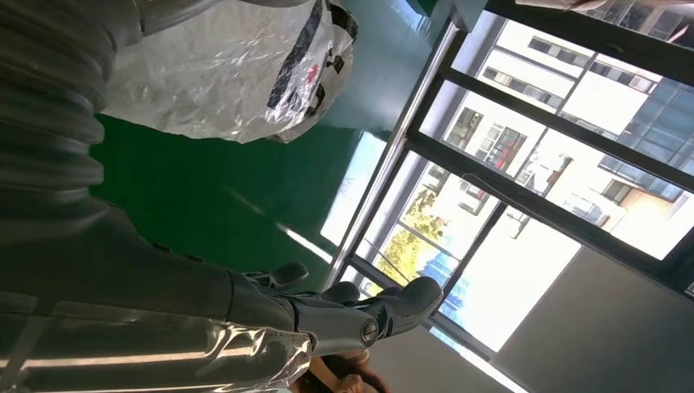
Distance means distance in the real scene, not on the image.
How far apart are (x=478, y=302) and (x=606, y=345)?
3.357ft

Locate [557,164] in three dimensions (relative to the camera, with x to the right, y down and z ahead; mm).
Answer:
(1765, -307, 2913)

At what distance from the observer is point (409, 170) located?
11.584ft

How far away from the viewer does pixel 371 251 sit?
3859 millimetres

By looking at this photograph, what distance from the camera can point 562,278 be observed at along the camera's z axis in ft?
9.642

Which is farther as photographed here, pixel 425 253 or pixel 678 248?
pixel 425 253

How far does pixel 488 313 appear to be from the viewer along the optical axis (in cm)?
333.6

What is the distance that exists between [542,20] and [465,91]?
775 mm

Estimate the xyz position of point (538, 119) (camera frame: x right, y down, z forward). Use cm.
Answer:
(160.6, -67.4, 291.0)

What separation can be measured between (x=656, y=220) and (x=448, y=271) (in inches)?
66.48

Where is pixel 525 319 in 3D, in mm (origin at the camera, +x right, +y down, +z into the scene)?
(1600, 1054, 3107)

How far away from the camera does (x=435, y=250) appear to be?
3551 millimetres

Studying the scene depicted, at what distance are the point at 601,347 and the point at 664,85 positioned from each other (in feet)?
6.822

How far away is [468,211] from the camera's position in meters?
3.336

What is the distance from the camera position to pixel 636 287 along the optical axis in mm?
2704

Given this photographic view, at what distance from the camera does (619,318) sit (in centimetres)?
277.5

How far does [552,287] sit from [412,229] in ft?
4.392

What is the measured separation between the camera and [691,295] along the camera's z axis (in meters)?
2.527

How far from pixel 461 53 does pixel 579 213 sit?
5.519ft
